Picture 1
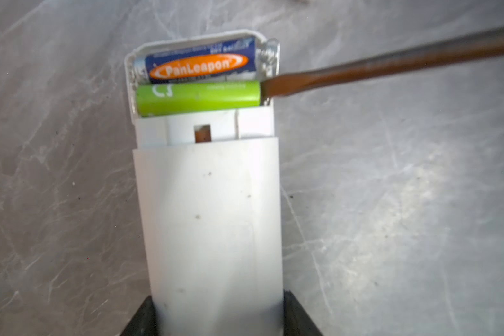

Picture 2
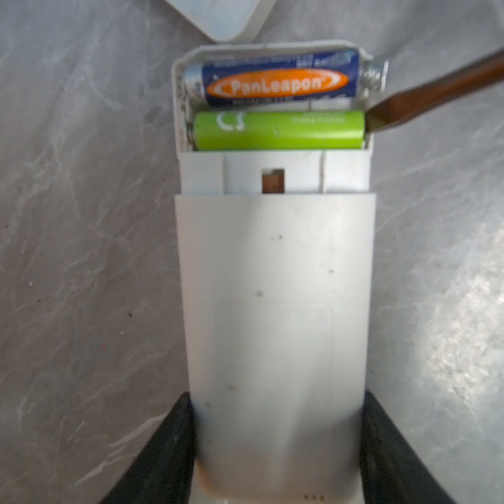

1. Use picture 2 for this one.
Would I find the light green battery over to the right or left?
Right
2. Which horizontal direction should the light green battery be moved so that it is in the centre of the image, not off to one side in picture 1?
Right
